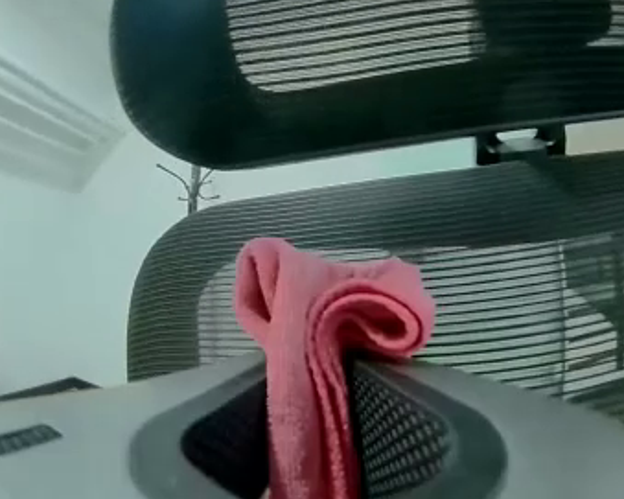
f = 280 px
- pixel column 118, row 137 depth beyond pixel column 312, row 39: 6 ft
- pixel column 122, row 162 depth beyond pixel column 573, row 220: 6 ft
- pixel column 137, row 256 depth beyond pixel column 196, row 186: 1 ft
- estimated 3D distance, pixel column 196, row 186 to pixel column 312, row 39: 5 ft
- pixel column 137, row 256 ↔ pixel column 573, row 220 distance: 7 ft
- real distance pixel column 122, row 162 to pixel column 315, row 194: 7 ft
